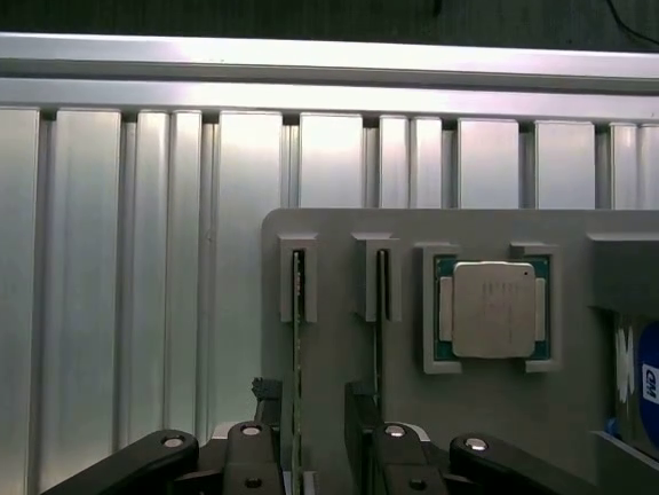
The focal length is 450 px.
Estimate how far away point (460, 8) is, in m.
1.103
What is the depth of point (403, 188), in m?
0.224
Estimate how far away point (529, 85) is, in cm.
23.3
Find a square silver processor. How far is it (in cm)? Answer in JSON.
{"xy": [494, 306], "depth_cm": 20.2}
